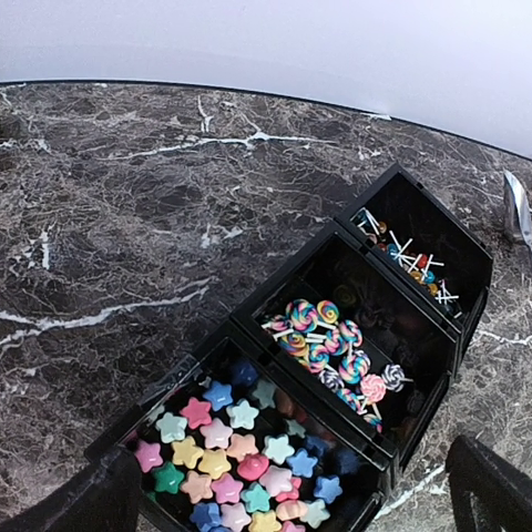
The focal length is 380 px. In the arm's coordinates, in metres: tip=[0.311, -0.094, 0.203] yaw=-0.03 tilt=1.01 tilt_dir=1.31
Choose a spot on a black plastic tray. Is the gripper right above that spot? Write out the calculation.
Black plastic tray: pixel (408, 337)
Going straight down, the gripper lands at: (208, 473)
Gap right in the picture ~ 0.158 m
Gap up in the picture ~ 0.109 m
Picture right, in the arm's axes = (cos(yaw), sin(yaw)) = (cos(-0.03), sin(-0.03)) = (1.000, -0.030)
Picture up, in the arm's axes = (-sin(yaw), cos(yaw)) = (0.030, 1.000)
Move = gap right * picture right + gap up * picture up = 0.158 * (1.000, -0.030) + 0.109 * (0.030, 1.000) = (0.161, 0.104) m
New position = tip + move = (0.311, -0.094) + (0.161, 0.104) = (0.472, 0.010) m
Length of the move = sqrt(0.161**2 + 0.104**2) = 0.192 m
Lined up (within 0.02 m)? 0.192 >= 0.02, so no
